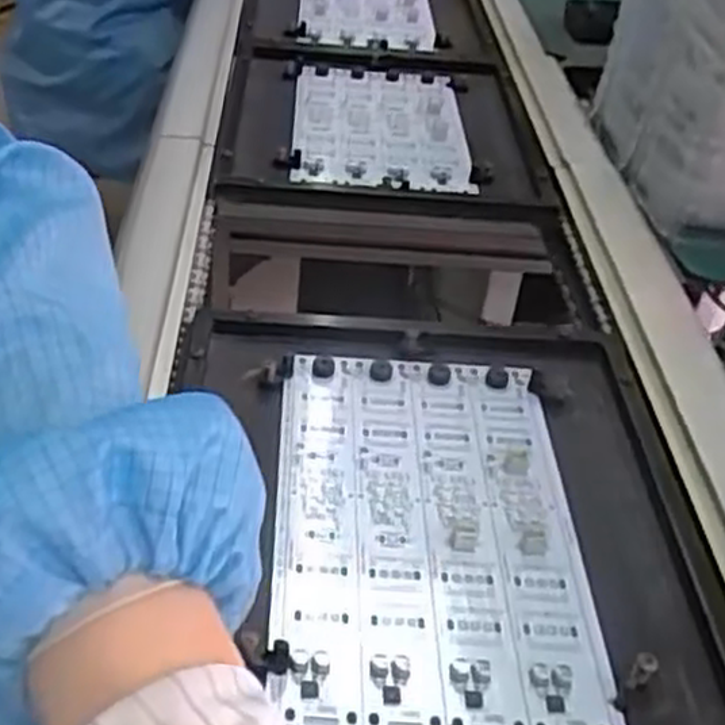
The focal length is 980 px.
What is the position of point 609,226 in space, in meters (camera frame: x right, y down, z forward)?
(0.165, -0.091, 0.662)

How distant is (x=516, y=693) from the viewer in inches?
14.81

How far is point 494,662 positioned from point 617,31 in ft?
1.852

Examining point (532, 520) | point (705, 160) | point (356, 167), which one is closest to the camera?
point (532, 520)

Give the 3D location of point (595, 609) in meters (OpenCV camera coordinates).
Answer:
(0.095, 0.100, 0.413)

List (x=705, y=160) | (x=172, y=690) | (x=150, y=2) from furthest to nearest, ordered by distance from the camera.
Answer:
(x=150, y=2) → (x=705, y=160) → (x=172, y=690)

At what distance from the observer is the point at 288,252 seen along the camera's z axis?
950mm

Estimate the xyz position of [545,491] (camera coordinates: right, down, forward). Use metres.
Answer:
(0.084, 0.059, 0.464)

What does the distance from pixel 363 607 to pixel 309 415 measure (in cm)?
11.5

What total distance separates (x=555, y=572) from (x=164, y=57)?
1091 mm

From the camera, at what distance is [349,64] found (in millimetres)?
857

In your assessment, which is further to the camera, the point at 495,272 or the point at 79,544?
the point at 495,272

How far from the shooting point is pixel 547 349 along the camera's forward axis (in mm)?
550

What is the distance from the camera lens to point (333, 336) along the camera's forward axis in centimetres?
53.4

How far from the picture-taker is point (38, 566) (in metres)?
0.241

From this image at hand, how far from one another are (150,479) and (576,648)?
0.214 meters

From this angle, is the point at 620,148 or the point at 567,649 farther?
the point at 620,148

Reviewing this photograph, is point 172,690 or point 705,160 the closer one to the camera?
point 172,690

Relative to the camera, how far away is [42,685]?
0.252 m

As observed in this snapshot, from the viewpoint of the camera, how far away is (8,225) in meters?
0.324

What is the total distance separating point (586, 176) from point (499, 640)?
40.4cm

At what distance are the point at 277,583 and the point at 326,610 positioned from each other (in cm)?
2.3

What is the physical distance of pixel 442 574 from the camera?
419mm
